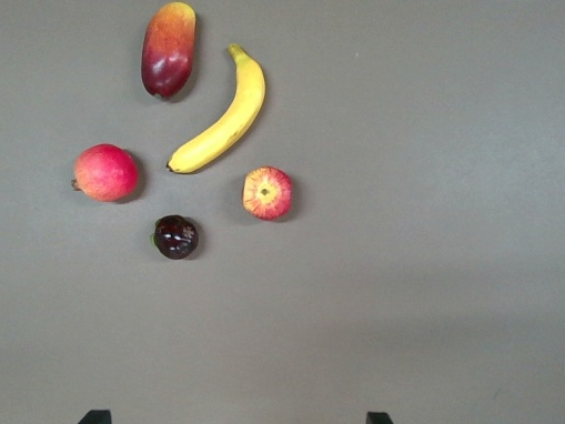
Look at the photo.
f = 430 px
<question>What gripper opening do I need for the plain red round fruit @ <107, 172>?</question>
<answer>3 in</answer>
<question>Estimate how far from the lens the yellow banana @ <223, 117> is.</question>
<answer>22 in</answer>
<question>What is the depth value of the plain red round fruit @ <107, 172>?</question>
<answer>22 in</answer>
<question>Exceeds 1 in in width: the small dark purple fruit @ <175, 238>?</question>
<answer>yep</answer>
